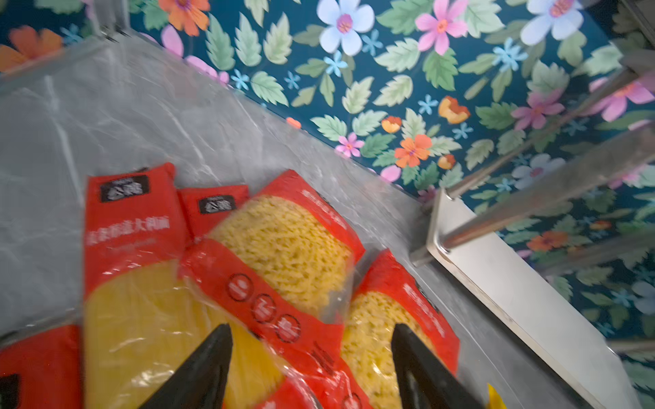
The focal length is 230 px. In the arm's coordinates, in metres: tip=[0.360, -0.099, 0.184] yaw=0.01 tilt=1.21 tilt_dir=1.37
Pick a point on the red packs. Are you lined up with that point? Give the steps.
Red packs: at (283, 248)
Spot straight below the gripper: (222, 379)
Error right in the picture ≈ 0.024 m
Error up in the picture ≈ 0.102 m
Picture right, in the arm's axes = (cos(yaw), sin(yaw)) = (cos(0.01), sin(0.01)) = (1.000, 0.010)
Picture up, in the arm's axes = (-sin(yaw), cos(yaw)) = (-0.010, 1.000)
Move = error right × picture right + error up × picture up = 0.024 × (1.000, 0.010) + 0.102 × (-0.010, 1.000) = (0.023, 0.102) m
Goal = tip + move = (0.360, -0.099) + (0.023, 0.102) = (0.383, 0.003) m
Distance to move = √(0.023² + 0.102²) = 0.105 m
Lined up (within 0.02 m)? 0.105 ≥ 0.02, so no
